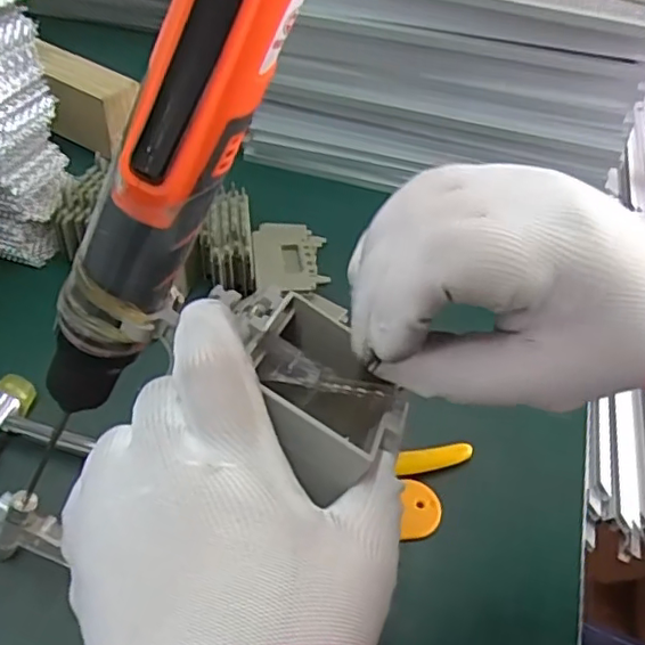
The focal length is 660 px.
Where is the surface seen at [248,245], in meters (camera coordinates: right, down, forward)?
(-0.055, -0.058, 0.496)

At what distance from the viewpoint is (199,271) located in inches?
20.25

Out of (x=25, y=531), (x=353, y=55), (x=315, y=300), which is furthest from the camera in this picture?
(x=353, y=55)

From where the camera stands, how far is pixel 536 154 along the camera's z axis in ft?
1.917

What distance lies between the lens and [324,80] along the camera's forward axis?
23.61 inches

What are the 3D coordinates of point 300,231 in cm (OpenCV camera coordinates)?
(-1.9, -7.7, 56.6)

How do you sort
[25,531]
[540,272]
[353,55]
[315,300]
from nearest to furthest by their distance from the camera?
[540,272], [25,531], [315,300], [353,55]

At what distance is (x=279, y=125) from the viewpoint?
631 mm

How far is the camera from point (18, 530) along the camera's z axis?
334mm

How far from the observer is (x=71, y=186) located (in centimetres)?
52.1

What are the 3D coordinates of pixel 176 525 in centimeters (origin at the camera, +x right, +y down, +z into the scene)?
(-4.1, 5.6, 18.4)

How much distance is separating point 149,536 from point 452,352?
0.109m

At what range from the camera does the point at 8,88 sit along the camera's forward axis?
45.1cm

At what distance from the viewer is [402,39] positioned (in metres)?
0.557

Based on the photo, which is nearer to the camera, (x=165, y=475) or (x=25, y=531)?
(x=165, y=475)

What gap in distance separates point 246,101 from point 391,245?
6.2cm

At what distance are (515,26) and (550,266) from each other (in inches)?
16.25

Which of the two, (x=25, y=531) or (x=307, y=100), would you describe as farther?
(x=307, y=100)

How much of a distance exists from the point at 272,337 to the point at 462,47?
1.335ft

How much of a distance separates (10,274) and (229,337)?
38.2 cm

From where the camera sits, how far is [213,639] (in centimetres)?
17.5

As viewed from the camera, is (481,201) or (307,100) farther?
(307,100)

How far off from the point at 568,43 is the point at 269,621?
51.0 cm
